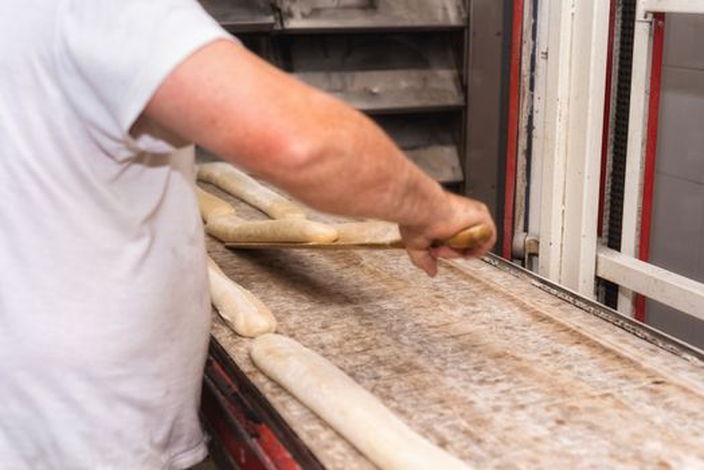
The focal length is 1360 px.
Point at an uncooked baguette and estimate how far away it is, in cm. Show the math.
Position in the image: (269, 230)
Endpoints: (206, 228), (336, 232)
Apparent span = √((336 − 206)² + (232 − 228)²) = 130 px
Real span ≈ 25.0 cm
Distance = focal length × real span ÷ apparent span = 1360 × 25.0 ÷ 130 = 261.5 cm
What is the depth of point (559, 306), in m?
2.37
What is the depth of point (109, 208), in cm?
184.5
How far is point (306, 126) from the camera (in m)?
1.70
